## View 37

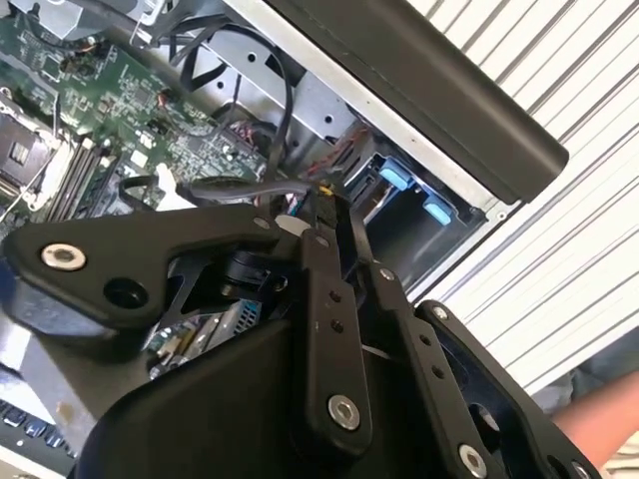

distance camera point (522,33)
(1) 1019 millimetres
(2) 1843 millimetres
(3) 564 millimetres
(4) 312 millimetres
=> 4
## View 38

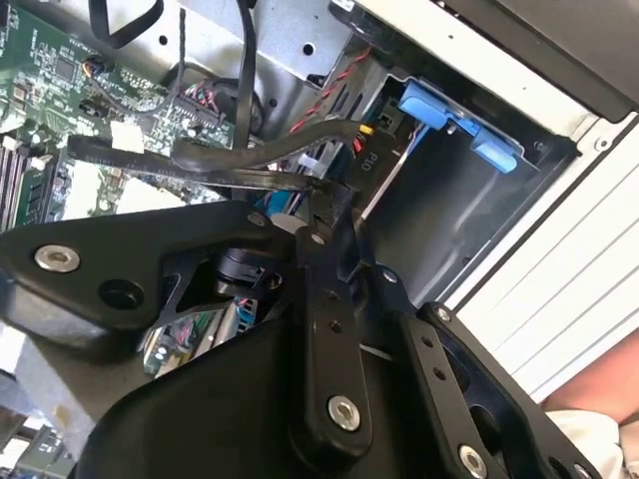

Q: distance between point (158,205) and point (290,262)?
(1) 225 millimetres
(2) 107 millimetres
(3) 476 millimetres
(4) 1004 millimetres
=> 1
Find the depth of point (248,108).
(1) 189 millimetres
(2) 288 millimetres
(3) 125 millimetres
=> 1
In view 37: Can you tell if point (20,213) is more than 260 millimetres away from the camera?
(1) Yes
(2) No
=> 1
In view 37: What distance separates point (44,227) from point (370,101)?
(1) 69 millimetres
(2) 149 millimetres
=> 2
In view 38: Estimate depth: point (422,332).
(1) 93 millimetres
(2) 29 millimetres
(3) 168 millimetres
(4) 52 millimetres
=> 1
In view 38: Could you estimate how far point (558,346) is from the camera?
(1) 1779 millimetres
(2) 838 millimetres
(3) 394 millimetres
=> 3
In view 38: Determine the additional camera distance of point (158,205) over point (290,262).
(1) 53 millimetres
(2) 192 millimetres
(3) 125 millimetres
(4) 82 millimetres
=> 2
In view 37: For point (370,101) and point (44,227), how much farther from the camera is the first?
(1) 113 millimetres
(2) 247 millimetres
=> 1
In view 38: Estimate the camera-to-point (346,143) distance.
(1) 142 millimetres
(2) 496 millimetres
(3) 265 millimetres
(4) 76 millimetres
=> 1
